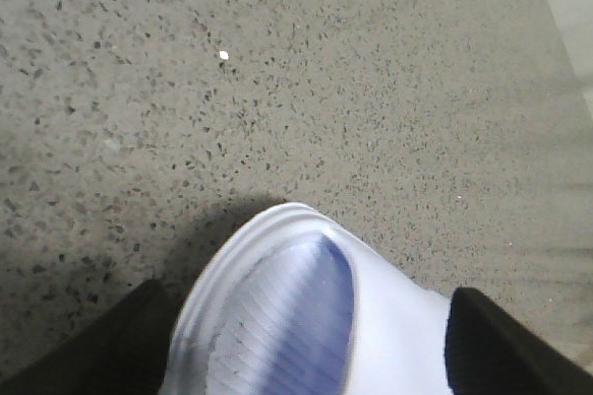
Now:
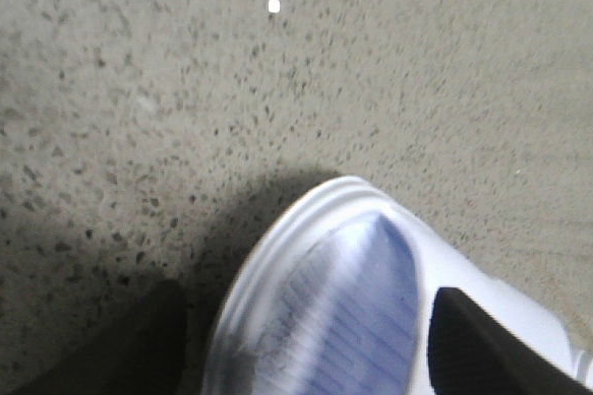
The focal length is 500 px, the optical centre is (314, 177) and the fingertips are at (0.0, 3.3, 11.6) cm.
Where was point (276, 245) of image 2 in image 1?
[225, 261]
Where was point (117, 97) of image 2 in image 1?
[85, 139]
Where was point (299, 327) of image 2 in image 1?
[250, 336]
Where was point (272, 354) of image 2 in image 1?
[225, 358]
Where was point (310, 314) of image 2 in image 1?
[260, 325]
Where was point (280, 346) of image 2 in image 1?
[233, 352]
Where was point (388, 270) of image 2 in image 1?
[334, 287]
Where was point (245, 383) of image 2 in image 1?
[199, 378]
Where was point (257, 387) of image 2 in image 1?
[213, 385]
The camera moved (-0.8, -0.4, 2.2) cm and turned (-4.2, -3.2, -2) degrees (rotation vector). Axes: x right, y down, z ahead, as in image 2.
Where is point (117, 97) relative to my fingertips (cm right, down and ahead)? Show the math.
In image 1: (85, 139)
Lens distortion: small
Without the rotation = (85, 139) rotated by (4.2, 3.2, 2) degrees = (118, 96)
Shift in x = 118 - 117 = 1 px, too small to triangulate
Estimated depth ≈ 12.0 cm
Right of the camera = (x - centre x) · depth / focal length = (117 - 314) · 12.0 / 500 = -4.7 cm
Down from the camera = (y - centre y) · depth / focal length = (97 - 177) · 12.0 / 500 = -1.9 cm
From the fingertips = (right, down, depth) - fingertips = (-4.7, -1.9, 12.0) - (0.0, 3.3, 11.6) = (-4.7, -5.2, 0.4) cm
If I closed now, would that point be between the fingertips? no
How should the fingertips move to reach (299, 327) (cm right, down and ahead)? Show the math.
In image 1: (250, 336)
Lens distortion: small
Without the rotation = (250, 336) rotated by (4.2, 3.2, 2) degrees = (274, 294)
Shift in y = 294 - 327 = -33 px
Pixels from centre = 294 - 177 = 117 px
Depth = (focal length · move down - pixels from centre · move ahead) / shift = (500 · (-0.4) - 117 · 2.2) / (-33) = (-200 - 257.4) / (-33) = -457.4 / (-33) = 13.9 cm
Right of the camera = (x - centre x) · depth / focal length = (299 - 314) · 13.9 / 500 = -0.4 cm
Down from the camera = (y - centre y) · depth / focal length = (327 - 177) · 13.9 / 500 = 4.2 cm
From the fingertips = (right, down, depth) - fingertips = (-0.4, 4.2, 13.9) - (0.0, 3.3, 11.6) = (-0.4, 0.9, 2.3) cm
If I closed now, would that point be between the fingertips? no
